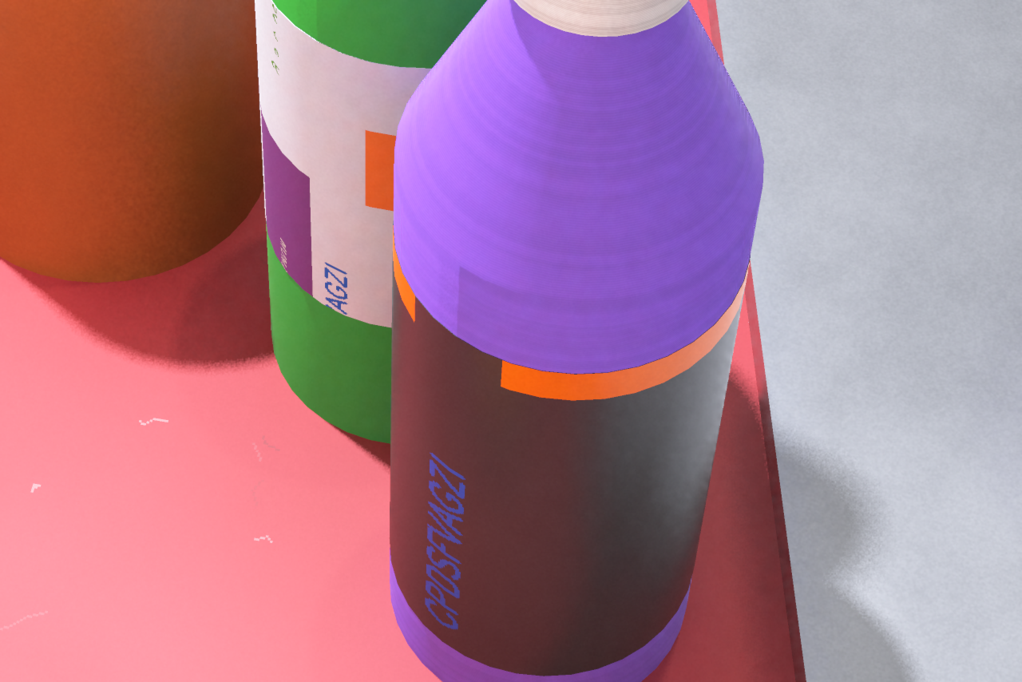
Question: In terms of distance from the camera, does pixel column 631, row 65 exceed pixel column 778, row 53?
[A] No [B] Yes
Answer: A

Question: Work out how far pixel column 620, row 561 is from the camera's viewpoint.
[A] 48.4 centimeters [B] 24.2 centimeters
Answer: A

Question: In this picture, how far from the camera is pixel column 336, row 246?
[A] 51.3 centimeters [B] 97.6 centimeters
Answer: A

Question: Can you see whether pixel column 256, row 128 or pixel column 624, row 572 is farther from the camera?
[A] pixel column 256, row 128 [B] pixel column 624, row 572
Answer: A

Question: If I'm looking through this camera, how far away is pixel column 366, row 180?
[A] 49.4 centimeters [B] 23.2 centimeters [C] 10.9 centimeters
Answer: A

